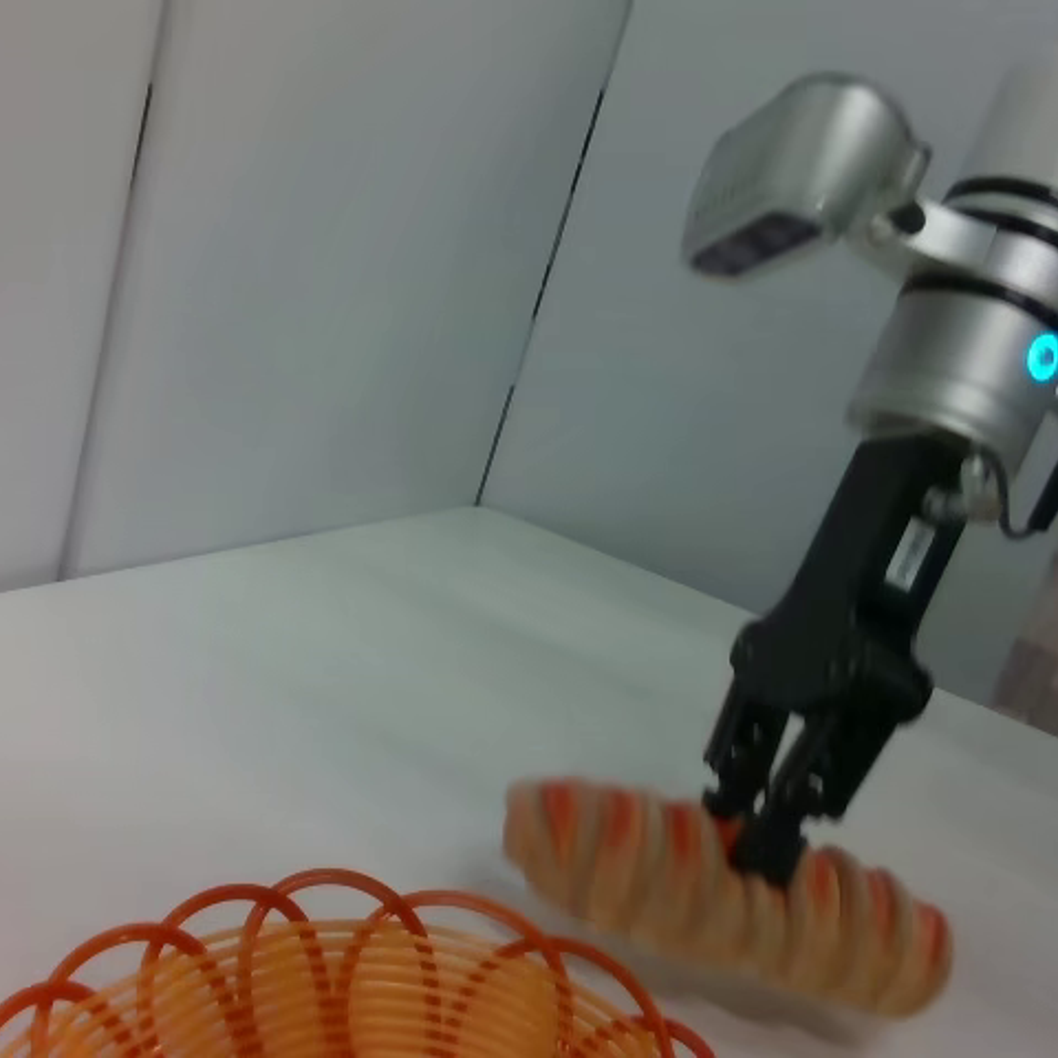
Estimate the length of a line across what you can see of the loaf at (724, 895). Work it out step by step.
True span: about 13.1 cm
Edge pixels: (506, 828), (950, 966)
Span in the image = sqrt((950 - 506)^2 + (966 - 828)^2) = 465 px
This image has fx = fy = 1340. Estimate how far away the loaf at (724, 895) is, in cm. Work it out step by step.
Distance from the camera = focal length * true span / span in the image = 1340 * 13.1 / 465 = 37.8 cm
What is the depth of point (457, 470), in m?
0.855
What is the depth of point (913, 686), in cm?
37.6
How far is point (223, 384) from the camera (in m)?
0.630
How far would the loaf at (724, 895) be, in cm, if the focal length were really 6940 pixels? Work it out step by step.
Distance from the camera = focal length * true span / span in the image = 6940 * 13.1 / 465 = 195.5 cm
